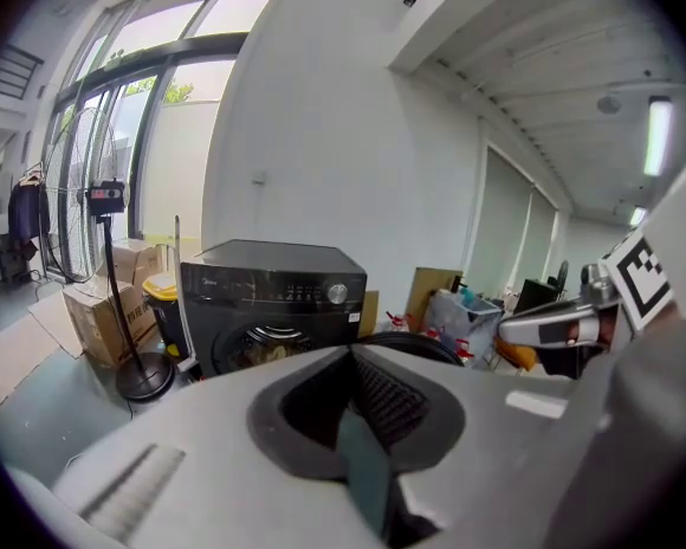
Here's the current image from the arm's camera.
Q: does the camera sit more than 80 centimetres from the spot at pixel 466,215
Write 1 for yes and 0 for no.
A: 1
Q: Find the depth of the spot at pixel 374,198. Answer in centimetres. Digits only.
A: 120.7
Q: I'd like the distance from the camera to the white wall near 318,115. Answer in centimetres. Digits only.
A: 93.1
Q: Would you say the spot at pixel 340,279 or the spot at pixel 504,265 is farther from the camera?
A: spot at pixel 504,265
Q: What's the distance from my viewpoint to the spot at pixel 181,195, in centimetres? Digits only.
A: 106.7
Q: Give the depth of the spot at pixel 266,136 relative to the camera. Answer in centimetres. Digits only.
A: 90.9
